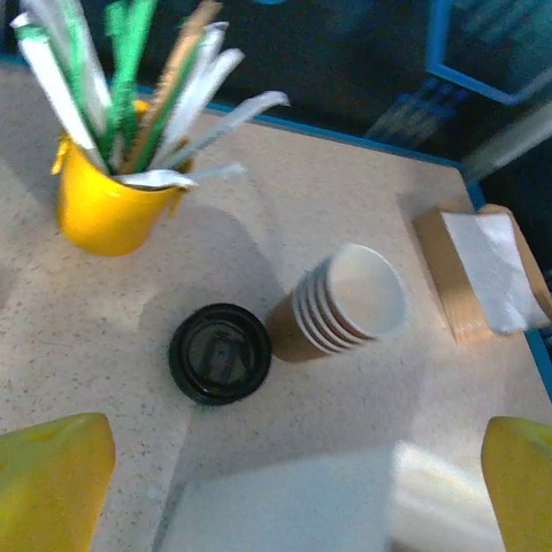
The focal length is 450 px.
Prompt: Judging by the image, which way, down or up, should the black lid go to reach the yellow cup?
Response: up

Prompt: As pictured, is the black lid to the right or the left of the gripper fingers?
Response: left

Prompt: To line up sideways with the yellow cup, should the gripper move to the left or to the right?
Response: left

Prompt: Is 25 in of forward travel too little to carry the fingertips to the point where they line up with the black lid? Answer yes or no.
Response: No.

